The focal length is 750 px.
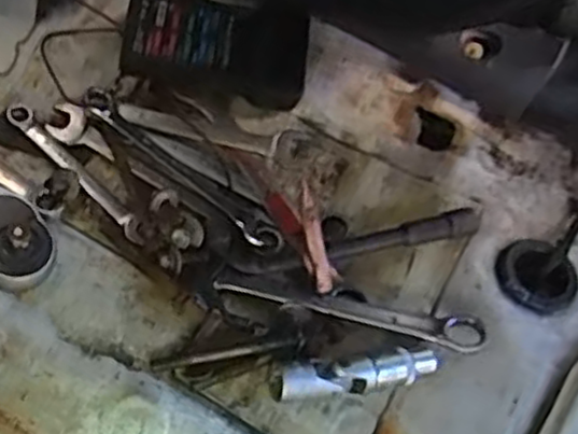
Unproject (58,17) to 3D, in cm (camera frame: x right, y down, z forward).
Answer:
(-15.2, -13.3, 48.6)

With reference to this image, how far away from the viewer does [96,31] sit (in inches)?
19.35

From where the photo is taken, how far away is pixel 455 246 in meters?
0.499

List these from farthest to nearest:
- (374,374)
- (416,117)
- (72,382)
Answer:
(416,117)
(374,374)
(72,382)

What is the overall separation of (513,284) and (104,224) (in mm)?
244

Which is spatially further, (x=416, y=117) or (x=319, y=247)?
(x=416, y=117)

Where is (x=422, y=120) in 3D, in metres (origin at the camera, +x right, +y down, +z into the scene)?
(0.082, -0.063, 0.539)

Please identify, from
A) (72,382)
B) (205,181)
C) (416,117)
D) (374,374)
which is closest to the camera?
(72,382)

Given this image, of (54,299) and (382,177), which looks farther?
(382,177)

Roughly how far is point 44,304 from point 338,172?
8.41 inches

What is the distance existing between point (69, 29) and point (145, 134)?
0.292 ft

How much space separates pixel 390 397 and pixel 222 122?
198 mm

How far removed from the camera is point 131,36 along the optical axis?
1.580 ft

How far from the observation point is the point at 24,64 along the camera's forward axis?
18.78 inches

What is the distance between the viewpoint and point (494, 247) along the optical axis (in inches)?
19.84

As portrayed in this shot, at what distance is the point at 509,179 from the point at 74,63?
28.9cm

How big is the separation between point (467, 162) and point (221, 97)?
16.3 centimetres

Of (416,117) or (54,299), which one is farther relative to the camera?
(416,117)

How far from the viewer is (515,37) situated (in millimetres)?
530

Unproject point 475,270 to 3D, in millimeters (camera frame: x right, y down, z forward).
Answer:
(106, 33, 494)

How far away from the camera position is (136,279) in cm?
44.3

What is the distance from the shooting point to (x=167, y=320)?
0.435 meters

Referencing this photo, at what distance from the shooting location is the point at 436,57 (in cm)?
54.9
